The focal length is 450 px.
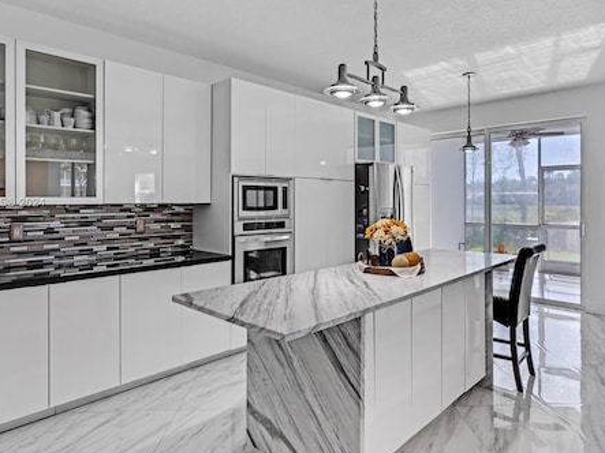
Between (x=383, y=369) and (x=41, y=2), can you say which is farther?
(x=41, y=2)

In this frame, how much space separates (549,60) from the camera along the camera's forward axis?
13.3ft

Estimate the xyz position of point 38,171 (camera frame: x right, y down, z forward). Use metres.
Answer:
(-1.71, -0.36, 2.91)

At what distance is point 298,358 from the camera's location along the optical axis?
2092 mm

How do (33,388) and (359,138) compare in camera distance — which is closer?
(33,388)

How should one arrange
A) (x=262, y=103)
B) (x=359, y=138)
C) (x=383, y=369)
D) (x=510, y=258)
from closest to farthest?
(x=383, y=369) → (x=510, y=258) → (x=262, y=103) → (x=359, y=138)

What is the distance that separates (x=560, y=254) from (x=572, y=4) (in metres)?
3.36

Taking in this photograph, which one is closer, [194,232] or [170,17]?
[170,17]

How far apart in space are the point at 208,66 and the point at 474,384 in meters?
3.45

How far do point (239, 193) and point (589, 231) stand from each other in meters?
4.03

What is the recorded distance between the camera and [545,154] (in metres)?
5.40

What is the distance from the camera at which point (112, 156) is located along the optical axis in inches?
125

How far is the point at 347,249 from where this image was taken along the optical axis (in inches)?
185

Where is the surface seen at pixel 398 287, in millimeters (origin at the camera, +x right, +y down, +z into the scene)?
(464, 292, 2178)

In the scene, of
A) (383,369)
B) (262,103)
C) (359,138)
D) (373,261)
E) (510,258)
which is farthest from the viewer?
(359,138)

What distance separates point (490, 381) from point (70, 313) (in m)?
2.78

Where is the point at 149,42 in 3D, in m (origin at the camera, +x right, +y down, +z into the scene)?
(-1.28, -1.54, 3.67)

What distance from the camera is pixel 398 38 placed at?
3.51m

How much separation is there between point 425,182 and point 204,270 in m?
3.34

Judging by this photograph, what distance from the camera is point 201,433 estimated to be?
2.58 metres

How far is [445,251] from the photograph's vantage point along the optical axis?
139 inches

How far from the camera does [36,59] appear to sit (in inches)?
112

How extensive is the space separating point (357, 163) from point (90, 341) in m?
3.03
